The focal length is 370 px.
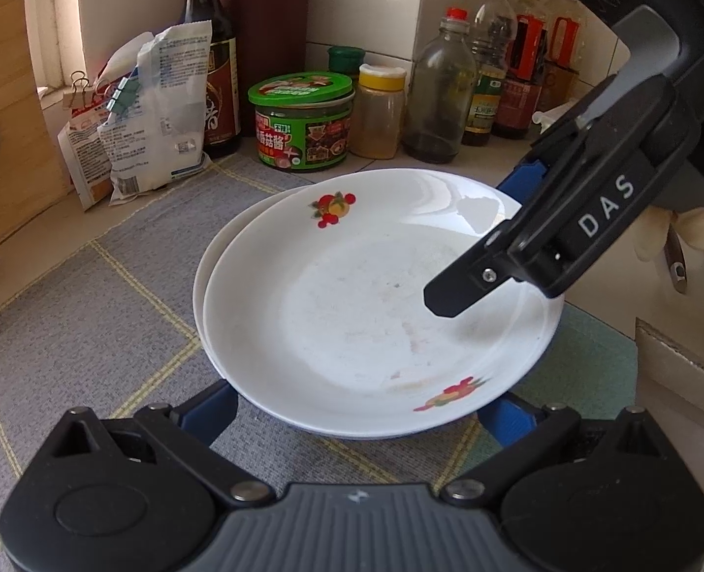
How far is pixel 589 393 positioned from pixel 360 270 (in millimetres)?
169

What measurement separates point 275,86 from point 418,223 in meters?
0.23

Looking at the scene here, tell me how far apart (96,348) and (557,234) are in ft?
0.82

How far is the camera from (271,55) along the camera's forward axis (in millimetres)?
355

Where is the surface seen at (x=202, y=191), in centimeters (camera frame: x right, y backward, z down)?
(-13.9, -31.5, -8.9)

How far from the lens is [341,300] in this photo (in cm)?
18.8

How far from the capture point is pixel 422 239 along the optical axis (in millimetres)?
207

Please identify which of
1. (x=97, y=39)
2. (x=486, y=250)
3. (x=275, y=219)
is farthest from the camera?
(x=97, y=39)

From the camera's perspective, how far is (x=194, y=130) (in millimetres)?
305

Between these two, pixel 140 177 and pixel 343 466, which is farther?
pixel 140 177

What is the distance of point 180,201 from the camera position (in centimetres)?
30.2

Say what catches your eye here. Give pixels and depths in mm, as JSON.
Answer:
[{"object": "red cap", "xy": [457, 14], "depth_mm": 277}]

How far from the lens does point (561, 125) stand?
0.17m

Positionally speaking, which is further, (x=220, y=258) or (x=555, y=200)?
(x=220, y=258)

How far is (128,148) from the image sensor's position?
273 mm

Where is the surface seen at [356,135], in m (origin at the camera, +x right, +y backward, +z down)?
(0.005, -0.369, -0.160)

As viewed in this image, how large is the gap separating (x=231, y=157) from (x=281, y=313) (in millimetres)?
248

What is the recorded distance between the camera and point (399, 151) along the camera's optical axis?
39.8 cm
